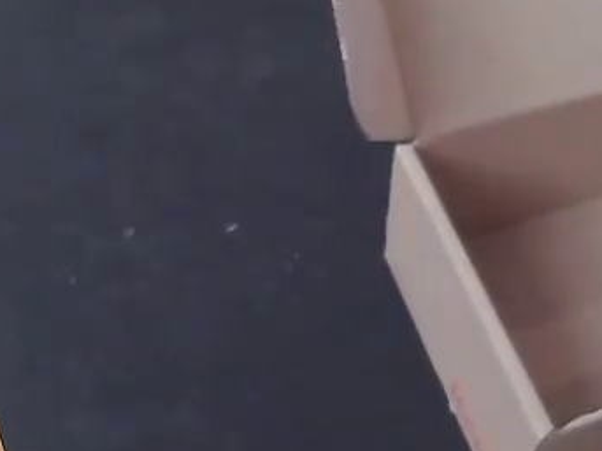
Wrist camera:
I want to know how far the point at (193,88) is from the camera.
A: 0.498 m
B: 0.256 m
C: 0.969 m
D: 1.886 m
A
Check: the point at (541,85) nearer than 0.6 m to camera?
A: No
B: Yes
B
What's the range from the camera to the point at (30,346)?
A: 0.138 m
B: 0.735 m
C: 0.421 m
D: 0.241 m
C
